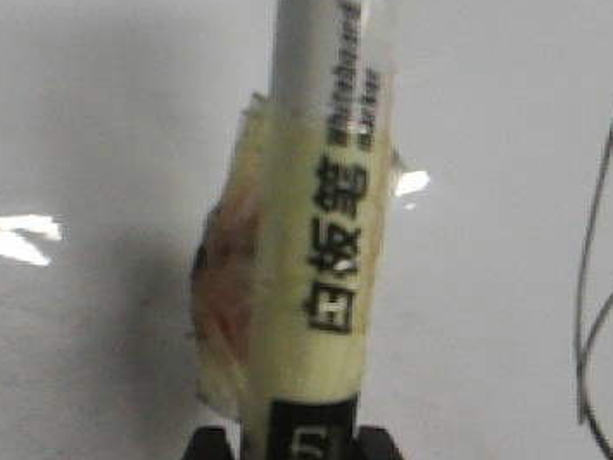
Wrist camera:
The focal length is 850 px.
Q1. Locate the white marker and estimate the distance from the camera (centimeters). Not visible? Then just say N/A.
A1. 318,213, 8.9 centimeters

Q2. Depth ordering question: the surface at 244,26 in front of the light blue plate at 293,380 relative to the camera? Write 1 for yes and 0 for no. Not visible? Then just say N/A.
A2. N/A

